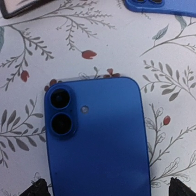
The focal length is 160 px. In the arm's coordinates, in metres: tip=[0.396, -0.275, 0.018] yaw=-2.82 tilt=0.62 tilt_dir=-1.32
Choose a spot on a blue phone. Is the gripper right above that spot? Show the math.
Blue phone: at (98, 153)
Spot straight below the gripper: (108, 184)
Error right in the image: about -0.006 m
Error up in the image: about 0.022 m
Image right, in the arm's axes = (cos(yaw), sin(yaw)) = (cos(-2.82), sin(-2.82)) = (-0.949, -0.316)
Image up, in the arm's axes = (-sin(yaw), cos(yaw)) = (0.316, -0.949)
Move = error right * image right + error up * image up = -0.006 * (-0.949, -0.316) + 0.022 * (0.316, -0.949) = (0.013, -0.019) m
Target = tip + move = (0.396, -0.275) + (0.013, -0.019) = (0.409, -0.294) m
Length of the move = sqrt(0.013^2 + (-0.019)^2) = 0.023 m
Lined up (within 0.02 m)? 0.023 >= 0.02, so no
